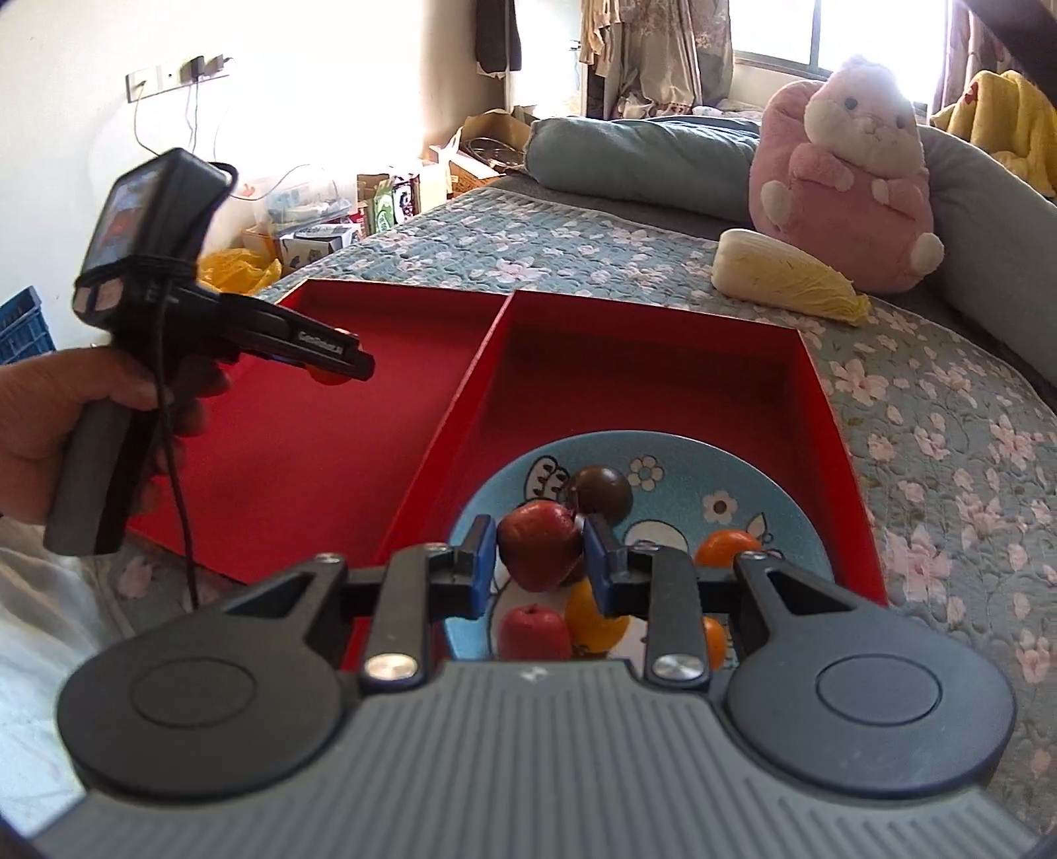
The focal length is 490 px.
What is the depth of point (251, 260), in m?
1.169
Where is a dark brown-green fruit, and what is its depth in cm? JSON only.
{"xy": [596, 487], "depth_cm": 26.2}
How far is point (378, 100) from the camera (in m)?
1.538
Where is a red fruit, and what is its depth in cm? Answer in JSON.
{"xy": [541, 544], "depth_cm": 12.6}
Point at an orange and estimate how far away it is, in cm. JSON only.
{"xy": [592, 634], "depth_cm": 20.5}
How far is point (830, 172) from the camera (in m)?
0.527
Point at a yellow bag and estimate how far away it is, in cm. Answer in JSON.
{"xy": [236, 269], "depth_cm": 113.0}
